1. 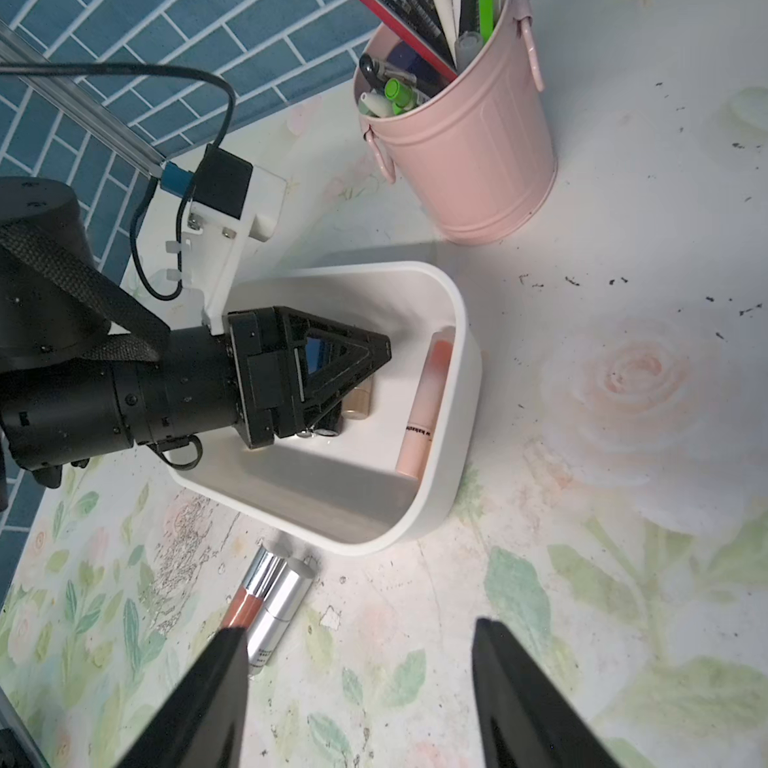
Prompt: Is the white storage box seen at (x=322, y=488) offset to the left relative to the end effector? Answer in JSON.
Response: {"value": true}

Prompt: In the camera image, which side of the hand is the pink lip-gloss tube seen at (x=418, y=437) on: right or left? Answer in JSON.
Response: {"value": "right"}

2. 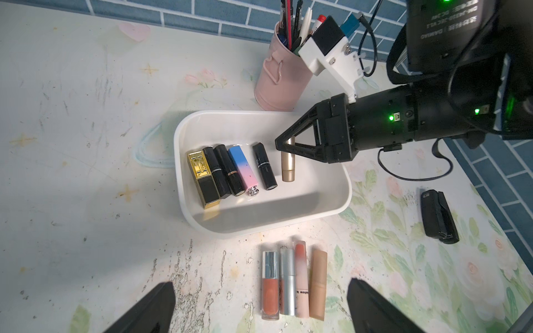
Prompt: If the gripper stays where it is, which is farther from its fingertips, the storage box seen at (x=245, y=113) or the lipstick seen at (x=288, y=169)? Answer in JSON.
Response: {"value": "storage box"}

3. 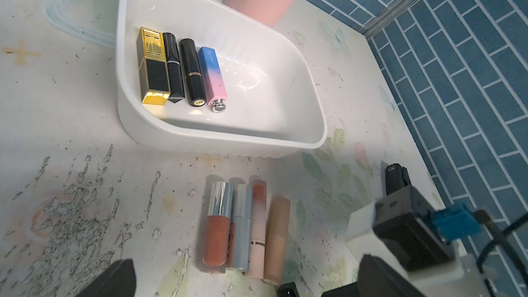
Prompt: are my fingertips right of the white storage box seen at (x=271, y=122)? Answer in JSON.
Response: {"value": false}

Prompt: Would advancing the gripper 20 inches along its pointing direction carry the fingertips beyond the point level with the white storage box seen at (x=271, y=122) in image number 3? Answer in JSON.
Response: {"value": true}

